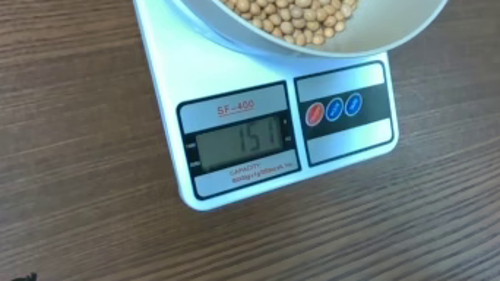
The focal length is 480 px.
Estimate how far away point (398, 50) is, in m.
0.342
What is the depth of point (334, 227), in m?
0.314
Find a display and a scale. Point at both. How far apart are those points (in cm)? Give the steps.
Display: at (236, 144), depth ≈ 27.0 cm
Scale: at (275, 119), depth ≈ 27.9 cm
Gap in the image plane ≈ 2.7 cm
Depth gap = 27.9 - 27.0 = 0.9 cm
Straight-line distance = sqrt(gap in the image plane^2 + depth gap^2) = sqrt(2.7^2 + 0.9^2) = 2.8 cm
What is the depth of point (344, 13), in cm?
26.0
